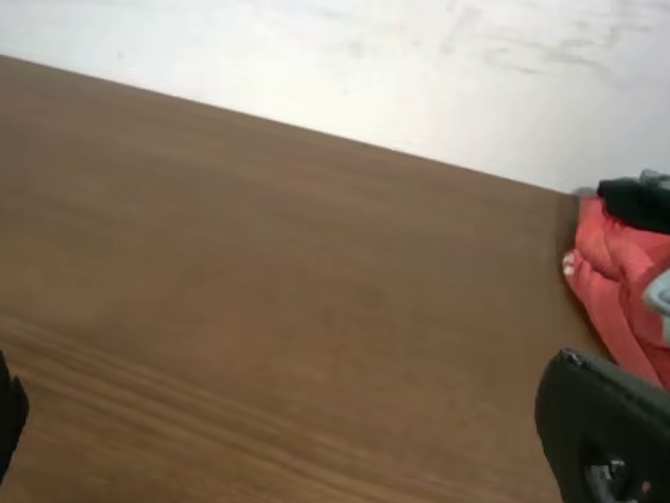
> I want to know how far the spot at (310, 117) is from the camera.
61.4 centimeters
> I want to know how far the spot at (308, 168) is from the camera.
54.3 centimeters
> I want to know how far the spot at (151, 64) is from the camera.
60.9 centimeters
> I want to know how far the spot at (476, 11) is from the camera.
53.1 centimeters
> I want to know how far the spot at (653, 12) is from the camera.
51.0 centimeters
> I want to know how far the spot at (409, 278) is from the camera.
43.0 centimeters
